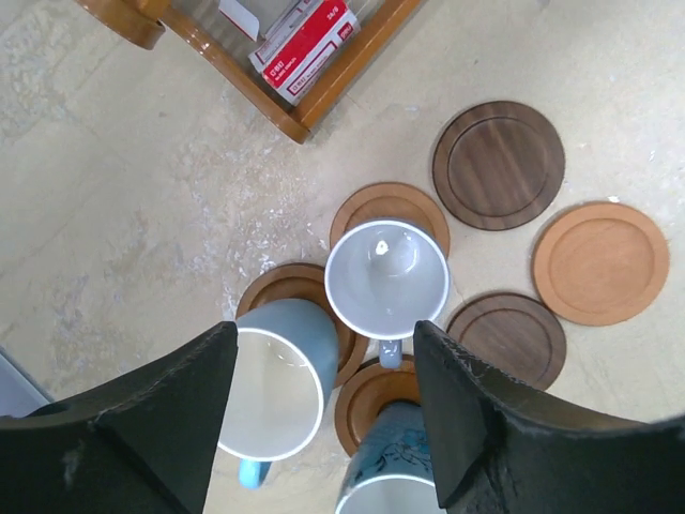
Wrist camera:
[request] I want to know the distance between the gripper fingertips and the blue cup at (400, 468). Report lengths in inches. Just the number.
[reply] 5.2
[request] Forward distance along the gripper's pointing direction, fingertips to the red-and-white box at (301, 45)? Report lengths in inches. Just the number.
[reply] 7.8
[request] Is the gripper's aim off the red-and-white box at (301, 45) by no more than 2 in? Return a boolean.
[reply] true
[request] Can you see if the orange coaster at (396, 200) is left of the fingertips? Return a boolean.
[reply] false
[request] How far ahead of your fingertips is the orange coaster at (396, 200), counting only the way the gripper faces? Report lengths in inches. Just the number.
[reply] 6.2
